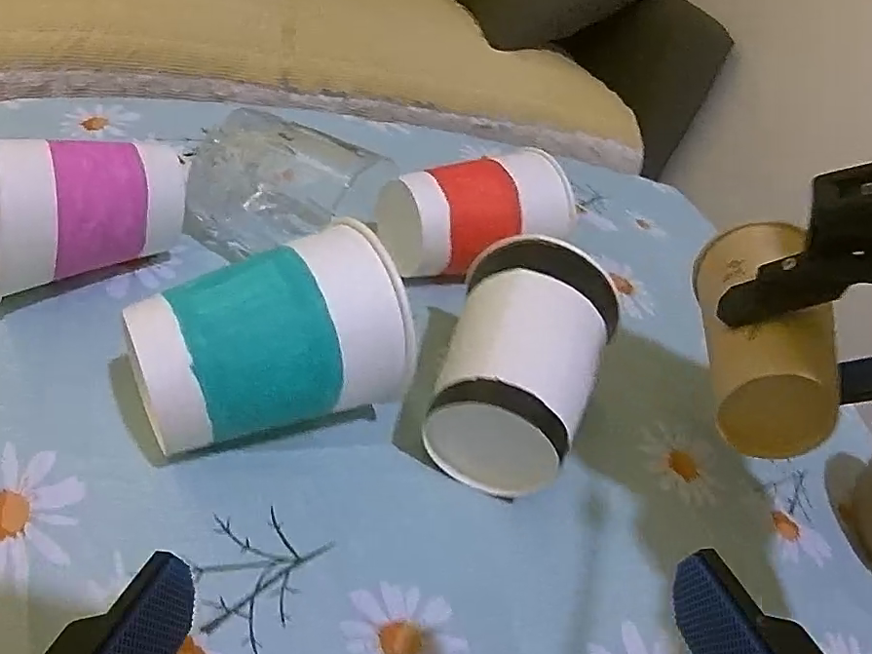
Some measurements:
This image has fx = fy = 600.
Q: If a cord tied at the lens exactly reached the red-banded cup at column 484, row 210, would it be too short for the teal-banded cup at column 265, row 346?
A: no
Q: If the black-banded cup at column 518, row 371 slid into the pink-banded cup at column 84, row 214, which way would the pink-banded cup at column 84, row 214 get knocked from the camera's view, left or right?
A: left
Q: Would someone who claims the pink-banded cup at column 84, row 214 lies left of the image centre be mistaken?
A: no
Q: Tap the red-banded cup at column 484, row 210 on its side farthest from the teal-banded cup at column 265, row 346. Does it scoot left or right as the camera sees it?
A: left
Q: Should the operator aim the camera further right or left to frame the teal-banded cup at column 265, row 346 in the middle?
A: left
